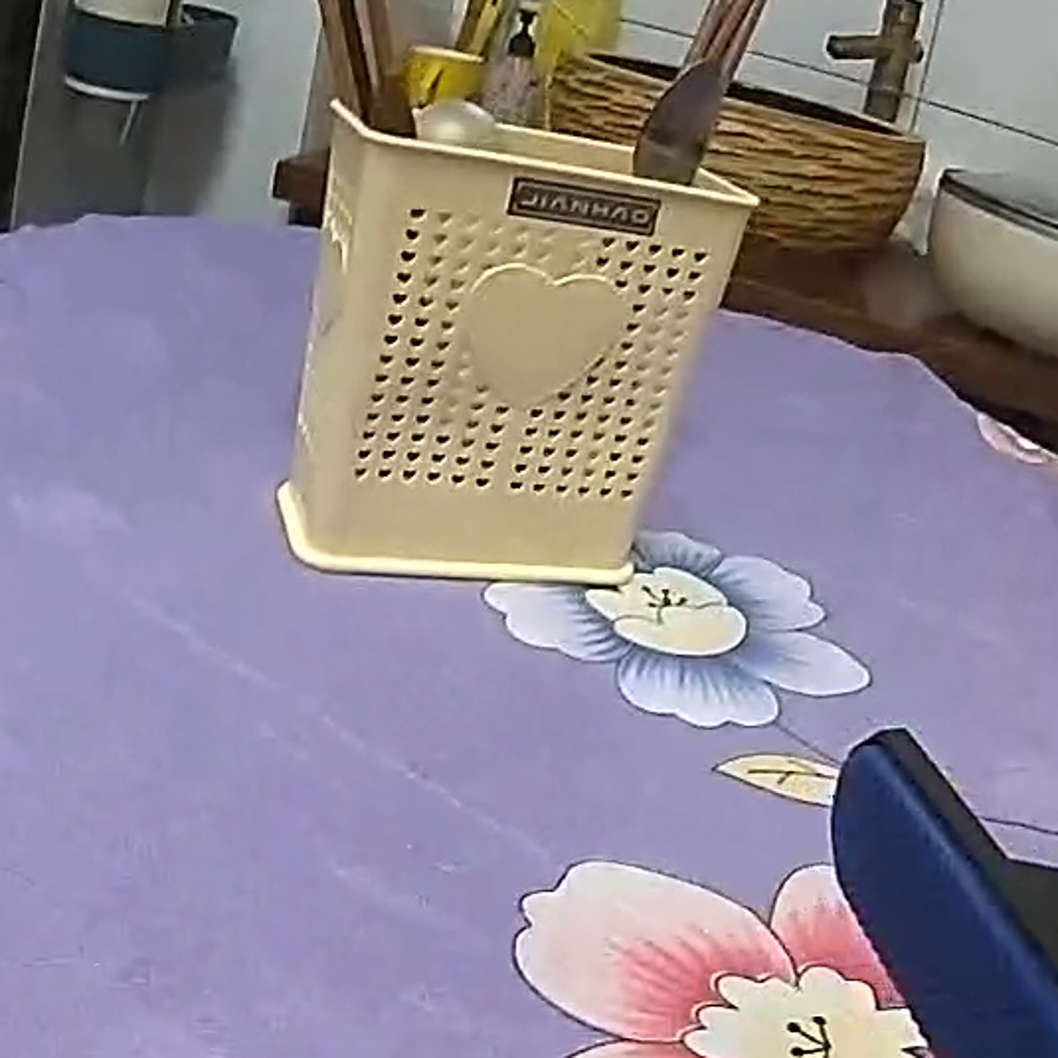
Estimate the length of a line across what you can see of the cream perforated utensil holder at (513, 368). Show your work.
Real size ~ 13.4 cm
Edges: (312, 333), (682, 385)
Size in pixels = sqrt((682 - 312)**2 + (385 - 333)**2) = 374 px
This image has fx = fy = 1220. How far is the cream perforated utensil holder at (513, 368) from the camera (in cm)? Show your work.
Distance from the camera = focal length * real size / size in pixels = 1220 * 13.4 / 374 = 43.7 cm
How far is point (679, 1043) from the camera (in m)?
0.248
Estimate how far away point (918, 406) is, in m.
0.709
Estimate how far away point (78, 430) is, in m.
0.493
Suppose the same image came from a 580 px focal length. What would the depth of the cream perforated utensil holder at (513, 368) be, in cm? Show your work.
Distance from the camera = focal length * real size / size in pixels = 580 * 13.4 / 374 = 20.8 cm
